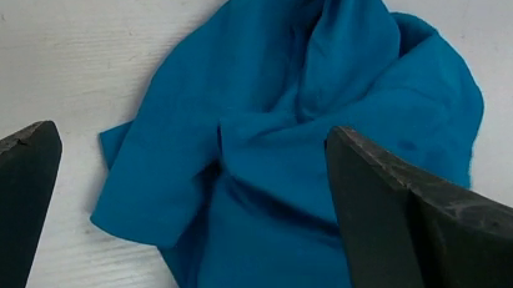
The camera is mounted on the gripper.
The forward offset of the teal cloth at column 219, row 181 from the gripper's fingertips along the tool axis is 6.4 cm.
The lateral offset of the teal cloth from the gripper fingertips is 1.2 cm to the right.
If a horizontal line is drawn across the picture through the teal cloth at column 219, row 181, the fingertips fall above it.
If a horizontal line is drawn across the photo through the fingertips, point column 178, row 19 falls above it.
